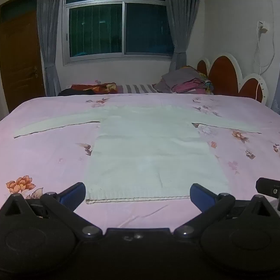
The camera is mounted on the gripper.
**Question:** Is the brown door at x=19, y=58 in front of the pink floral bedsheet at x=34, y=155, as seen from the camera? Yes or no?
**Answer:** No

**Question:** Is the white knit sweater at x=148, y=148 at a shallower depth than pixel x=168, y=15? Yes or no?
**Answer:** Yes

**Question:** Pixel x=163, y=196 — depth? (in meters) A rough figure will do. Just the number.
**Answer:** 0.32

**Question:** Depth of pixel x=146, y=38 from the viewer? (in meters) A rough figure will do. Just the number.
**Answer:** 1.93

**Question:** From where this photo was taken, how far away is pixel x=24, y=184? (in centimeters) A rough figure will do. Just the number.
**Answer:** 31

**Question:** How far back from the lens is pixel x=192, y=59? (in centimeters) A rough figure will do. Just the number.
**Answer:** 207

